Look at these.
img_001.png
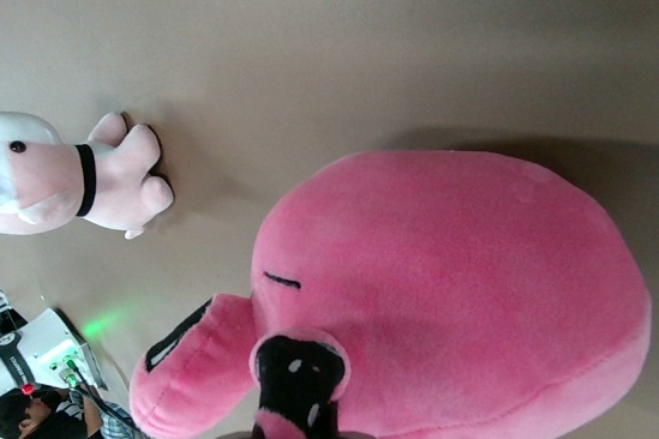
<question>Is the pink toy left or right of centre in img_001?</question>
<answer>Left.</answer>
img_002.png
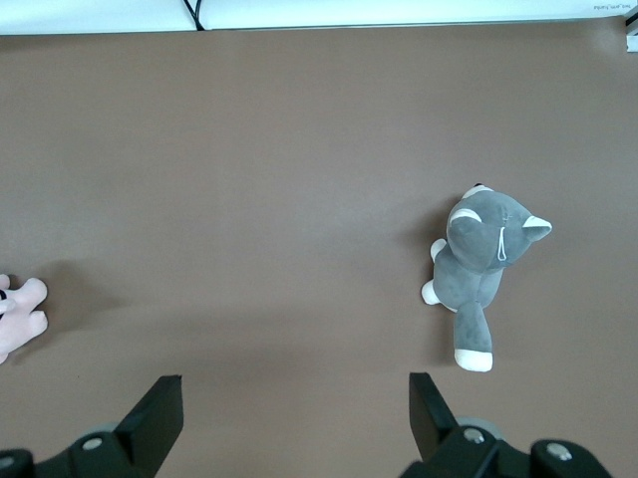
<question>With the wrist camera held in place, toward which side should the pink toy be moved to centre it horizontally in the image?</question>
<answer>Right.</answer>
